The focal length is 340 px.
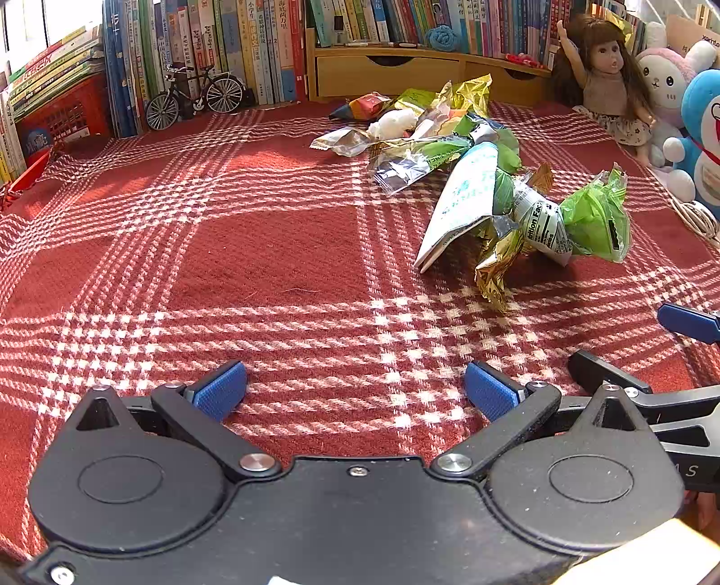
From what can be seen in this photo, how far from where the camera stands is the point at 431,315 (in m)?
0.176

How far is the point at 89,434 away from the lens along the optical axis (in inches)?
2.15

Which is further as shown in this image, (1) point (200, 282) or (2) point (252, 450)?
(1) point (200, 282)

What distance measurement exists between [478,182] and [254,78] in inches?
19.04

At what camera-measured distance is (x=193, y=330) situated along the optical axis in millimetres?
166

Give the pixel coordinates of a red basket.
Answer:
[62, 117]

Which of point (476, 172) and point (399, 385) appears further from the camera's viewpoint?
point (476, 172)

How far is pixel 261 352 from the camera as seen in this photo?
15.9 centimetres

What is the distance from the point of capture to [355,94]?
1.576 feet

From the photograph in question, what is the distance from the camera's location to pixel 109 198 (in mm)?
274

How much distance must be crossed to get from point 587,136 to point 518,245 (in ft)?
1.292

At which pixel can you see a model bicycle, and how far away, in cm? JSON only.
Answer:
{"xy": [194, 94], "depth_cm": 45.5}

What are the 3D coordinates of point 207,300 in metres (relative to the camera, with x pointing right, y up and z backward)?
(-0.087, -0.009, -0.181)

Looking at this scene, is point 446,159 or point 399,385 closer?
point 399,385

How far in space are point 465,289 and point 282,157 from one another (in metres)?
0.221

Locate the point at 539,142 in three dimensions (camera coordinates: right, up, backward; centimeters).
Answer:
(23.9, 18.7, -36.9)

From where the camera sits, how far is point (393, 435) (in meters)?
0.130

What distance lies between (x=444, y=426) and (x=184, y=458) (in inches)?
4.28

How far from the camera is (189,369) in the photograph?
149mm
